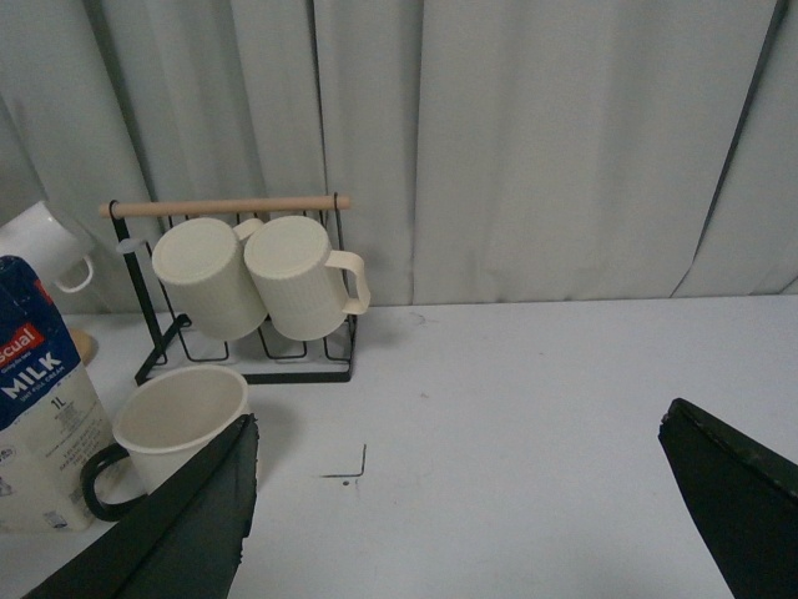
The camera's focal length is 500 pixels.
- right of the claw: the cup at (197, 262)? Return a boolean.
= false
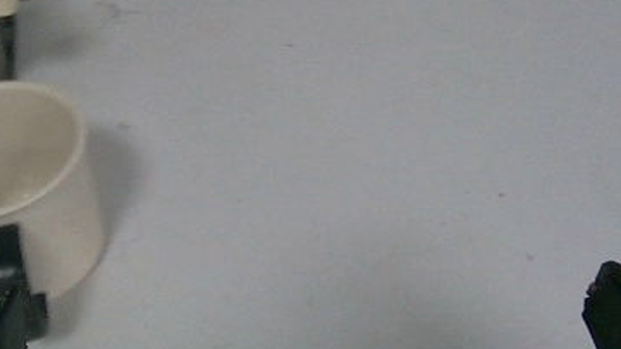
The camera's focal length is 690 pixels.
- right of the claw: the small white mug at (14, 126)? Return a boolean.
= false
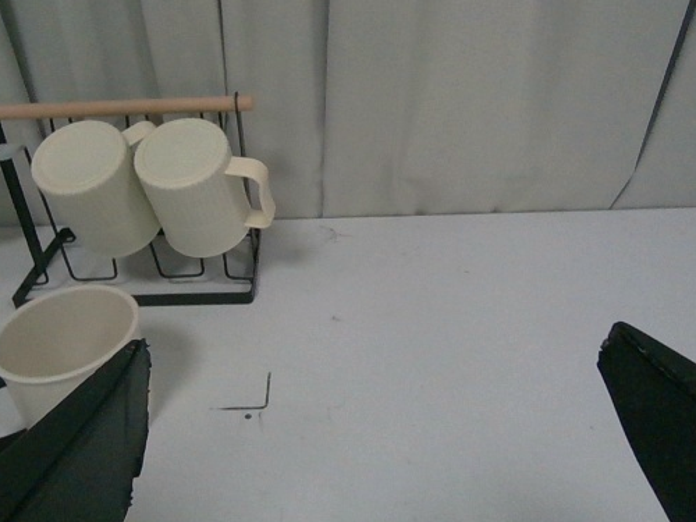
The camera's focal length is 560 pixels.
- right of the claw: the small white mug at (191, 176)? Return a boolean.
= false
